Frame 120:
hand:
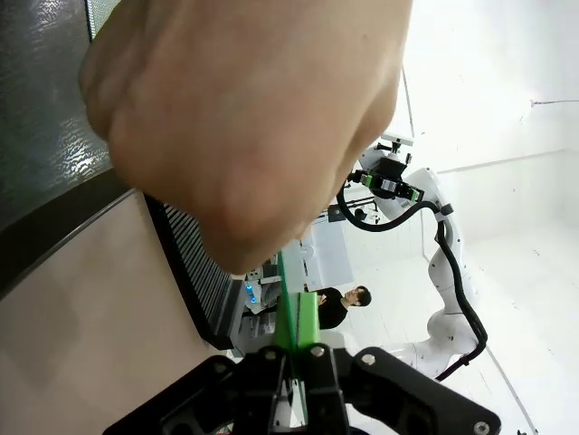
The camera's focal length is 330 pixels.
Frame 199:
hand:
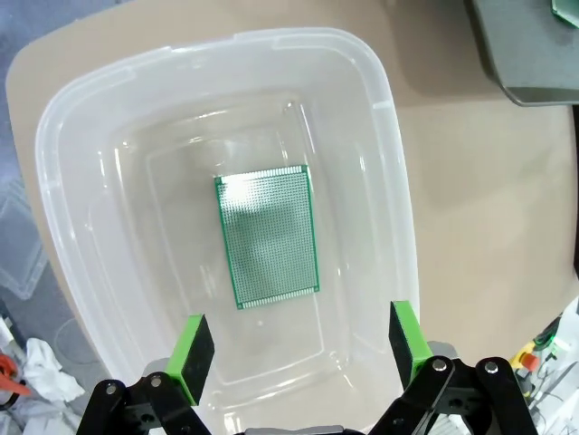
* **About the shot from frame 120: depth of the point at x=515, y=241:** 14.3 feet
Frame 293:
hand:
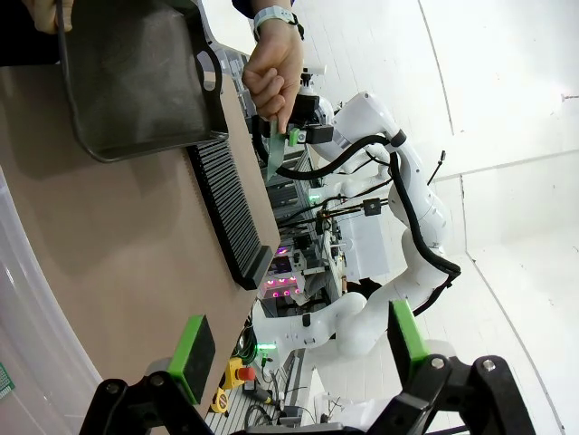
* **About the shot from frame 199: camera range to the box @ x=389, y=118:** 0.6 feet
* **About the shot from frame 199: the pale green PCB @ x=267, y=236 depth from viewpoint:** 1.0 feet
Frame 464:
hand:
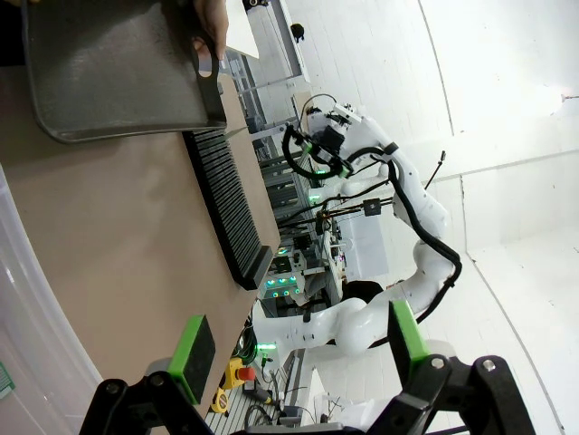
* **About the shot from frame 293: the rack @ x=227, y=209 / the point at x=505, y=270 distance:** 14.8 feet
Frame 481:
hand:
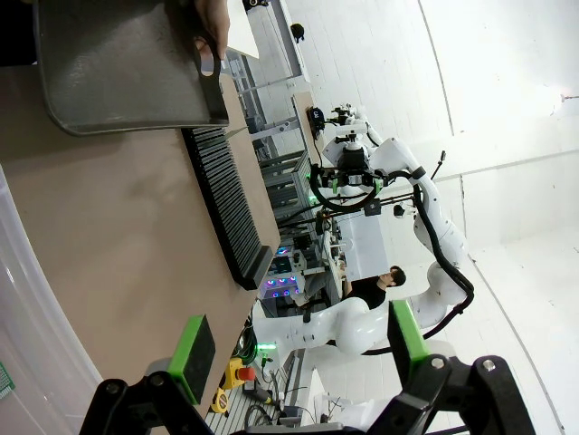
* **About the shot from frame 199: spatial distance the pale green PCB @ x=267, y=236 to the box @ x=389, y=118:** 0.5 feet
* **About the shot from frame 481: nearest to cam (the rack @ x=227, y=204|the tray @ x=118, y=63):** The tray
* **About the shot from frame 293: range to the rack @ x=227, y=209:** 2.4 feet
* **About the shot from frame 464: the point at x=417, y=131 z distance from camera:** 13.3 feet
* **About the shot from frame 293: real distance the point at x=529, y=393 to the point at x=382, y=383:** 5.1 feet
